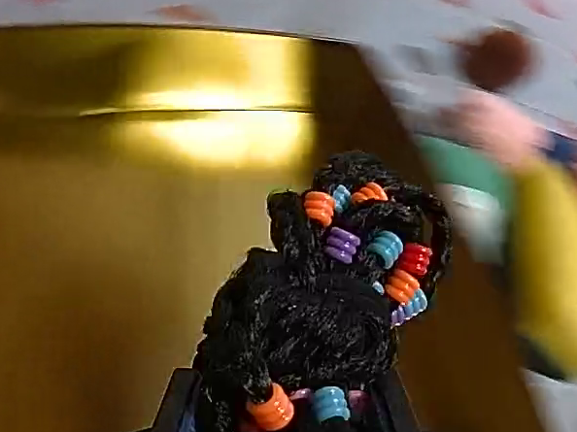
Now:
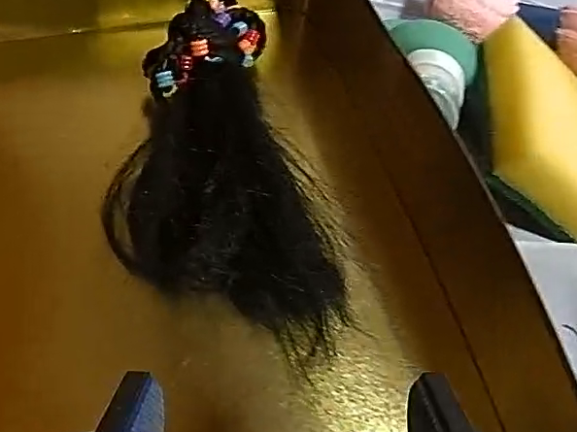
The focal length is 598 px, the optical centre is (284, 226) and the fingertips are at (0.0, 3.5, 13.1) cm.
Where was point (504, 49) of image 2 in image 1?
[539, 204]
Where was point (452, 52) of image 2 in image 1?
[483, 189]
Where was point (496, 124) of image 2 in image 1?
[527, 281]
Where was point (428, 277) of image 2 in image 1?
[451, 425]
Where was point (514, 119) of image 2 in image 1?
[545, 279]
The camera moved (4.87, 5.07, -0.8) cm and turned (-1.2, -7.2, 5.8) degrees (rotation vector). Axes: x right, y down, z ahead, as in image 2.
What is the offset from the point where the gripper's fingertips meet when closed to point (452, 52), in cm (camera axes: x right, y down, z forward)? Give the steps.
Same point in image 1: (483, 189)
Lens distortion: large, but it has little effect on this depth
With the camera's turn undone = (483, 189) rotated by (1.2, 7.2, -5.8) degrees = (565, 149)
Parallax in x = 565 − 452 = 113 px
Pixels from centre = 565 − 284 = 281 px
Depth = (focal length × move right − pixels from centre × move ahead) / parallax = (598 × 4.87 − 281 × (-0.8)) / 113 = (2912.26 − (-224.8)) / 113 = 3137.06 / 113 = 27.8 cm
Right of the camera ≈ 8.3 cm
Down from the camera ≈ -8.6 cm
Offset = (right, down, depth) − fingertips = (8.3, -8.6, 27.8) − (0.0, 3.5, 13.1) = (8.3, -12.1, 14.7) cm
If I closed now, would that point be between the fingertips? no
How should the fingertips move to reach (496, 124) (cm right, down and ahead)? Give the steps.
Same point in image 1: (527, 281)
Lens distortion: large, but it has little effect on this depth
With the camera's turn undone = (527, 281) rotated by (1.2, 7.2, -5.8) degrees = (623, 241)
Parallax in x = 623 − 496 = 127 px
Pixels from centre = 623 − 284 = 339 px
Depth = (focal length × move right − pixels from centre × move ahead) / parallax = (598 × 4.87 − 339 × (-0.8)) / 127 = (2912.26 − (-271.2)) / 127 = 3183.46 / 127 = 25.1 cm
Right of the camera ≈ 9.4 cm
Down from the camera ≈ -4.5 cm
Offset = (right, down, depth) − fingertips = (9.4, -4.5, 25.1) − (0.0, 3.5, 13.1) = (9.4, -8.0, 12.0) cm
If I closed now, would that point be between the fingertips? no
